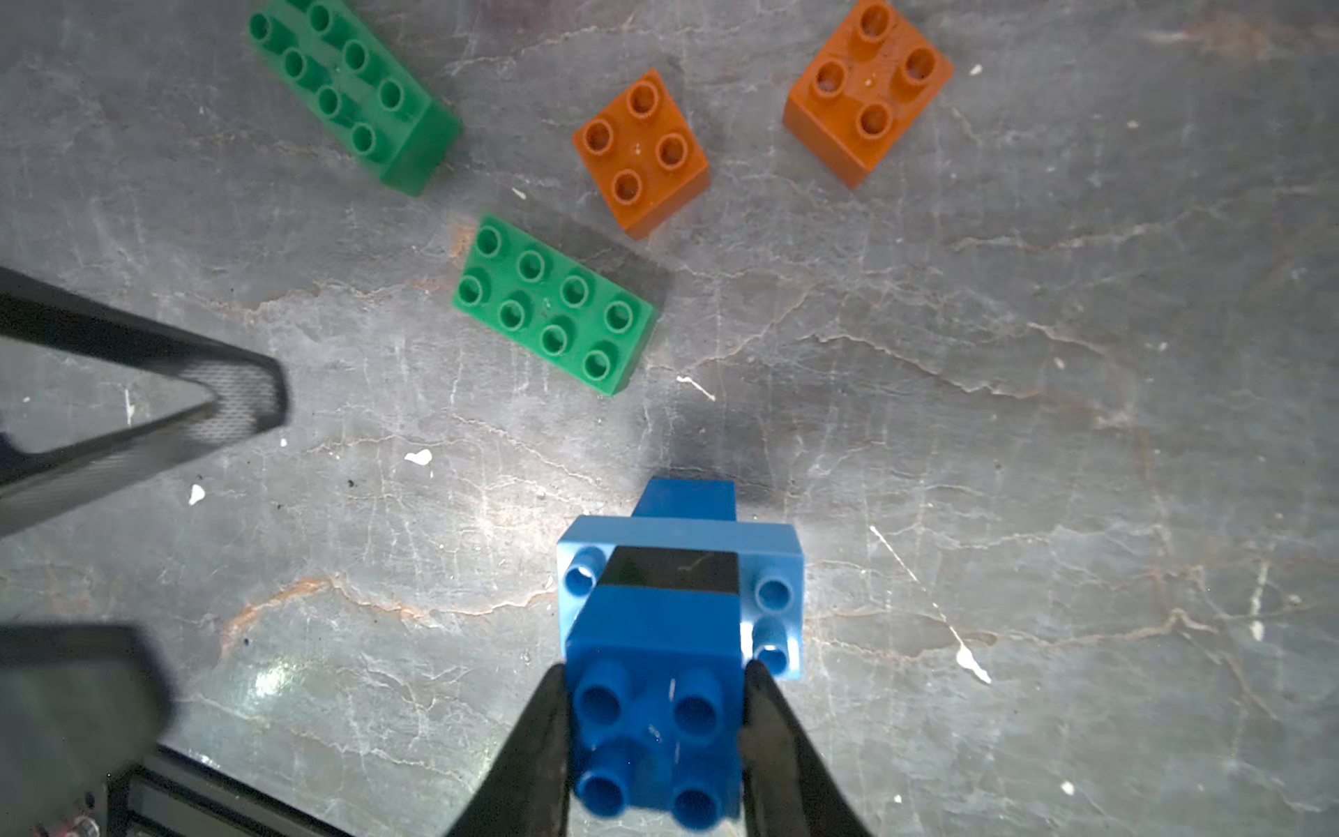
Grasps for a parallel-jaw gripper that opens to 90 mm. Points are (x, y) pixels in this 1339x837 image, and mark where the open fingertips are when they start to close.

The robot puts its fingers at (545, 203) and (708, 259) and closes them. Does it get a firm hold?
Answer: No

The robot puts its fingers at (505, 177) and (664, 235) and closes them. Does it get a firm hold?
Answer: No

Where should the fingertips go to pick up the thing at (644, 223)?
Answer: [[582, 220], [716, 110]]

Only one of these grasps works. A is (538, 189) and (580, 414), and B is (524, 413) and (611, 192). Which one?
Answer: A

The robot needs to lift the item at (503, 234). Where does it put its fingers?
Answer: [[534, 378], [596, 231]]

